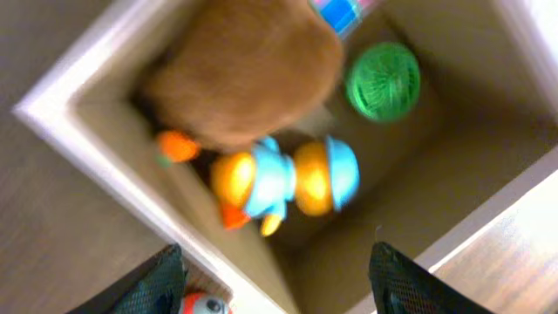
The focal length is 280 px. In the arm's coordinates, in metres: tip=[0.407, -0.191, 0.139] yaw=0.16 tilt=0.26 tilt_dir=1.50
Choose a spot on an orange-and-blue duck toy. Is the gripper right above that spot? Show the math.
Orange-and-blue duck toy: at (260, 179)
Going straight down, the gripper lands at: (270, 180)
Gap right in the picture: about -0.007 m
Gap up in the picture: about 0.001 m
Picture right, in the arm's axes = (cos(yaw), sin(yaw)) = (cos(0.16), sin(0.16)) = (0.987, 0.159)
Picture up, in the arm's axes = (-sin(yaw), cos(yaw)) = (-0.159, 0.987)
Move = gap right * picture right + gap up * picture up = -0.007 * (0.987, 0.159) + 0.001 * (-0.159, 0.987) = (-0.007, 0.000) m
Goal = tip + move = (0.407, -0.191) + (-0.007, 0.000) = (0.400, -0.191) m
Distance to move = sqrt((-0.007)^2 + 0.000^2) = 0.007 m
Lined up (within 0.02 m)? 0.007 < 0.02, so yes
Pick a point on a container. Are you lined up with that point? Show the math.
Container: at (452, 161)
Going straight down, the gripper lands at: (270, 180)
Gap right in the picture: about 0.130 m
Gap up in the picture: about 0.010 m
Picture right, in the arm's axes = (cos(yaw), sin(yaw)) = (cos(0.16), sin(0.16)) = (0.987, 0.159)
Picture up, in the arm's axes = (-sin(yaw), cos(yaw)) = (-0.159, 0.987)
Move = gap right * picture right + gap up * picture up = 0.130 * (0.987, 0.159) + 0.010 * (-0.159, 0.987) = (0.127, 0.031) m
Goal = tip + move = (0.407, -0.191) + (0.127, 0.031) = (0.534, -0.160) m
Distance to move = sqrt(0.127^2 + 0.031^2) = 0.131 m
Lined up (within 0.02 m)? 0.131 >= 0.02, so no
